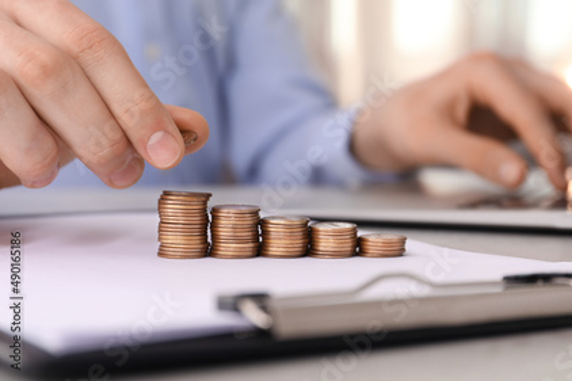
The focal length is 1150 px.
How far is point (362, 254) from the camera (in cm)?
42.3
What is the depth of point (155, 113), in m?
0.45
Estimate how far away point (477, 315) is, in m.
0.36
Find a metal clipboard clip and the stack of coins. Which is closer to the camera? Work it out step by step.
Metal clipboard clip: pixel (416, 308), depth ≈ 35.2 cm
Stack of coins: pixel (183, 225), depth ≈ 41.9 cm
Depths: 35.2 < 41.9
Closer to the camera: metal clipboard clip
